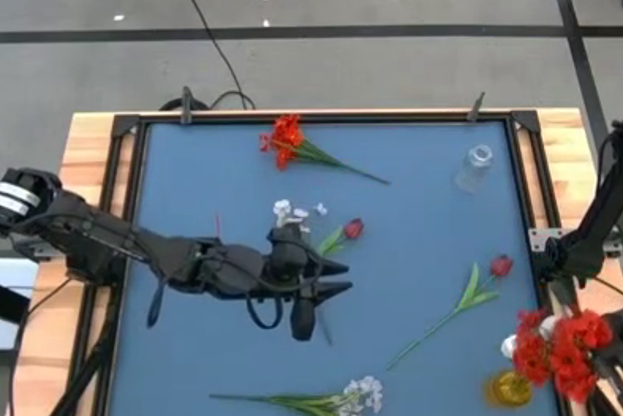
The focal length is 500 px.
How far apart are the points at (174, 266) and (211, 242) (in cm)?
6.0
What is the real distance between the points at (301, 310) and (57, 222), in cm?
34.2
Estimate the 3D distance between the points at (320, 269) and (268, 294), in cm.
9.9
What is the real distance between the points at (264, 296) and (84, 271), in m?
0.359
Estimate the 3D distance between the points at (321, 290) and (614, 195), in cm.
50.3
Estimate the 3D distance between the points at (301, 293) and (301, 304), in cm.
2.3
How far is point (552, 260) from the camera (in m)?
0.934
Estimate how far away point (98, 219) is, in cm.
67.7
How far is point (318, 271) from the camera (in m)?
0.808
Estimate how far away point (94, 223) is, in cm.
67.2
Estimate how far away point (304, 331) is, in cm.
71.3
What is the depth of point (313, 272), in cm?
81.1
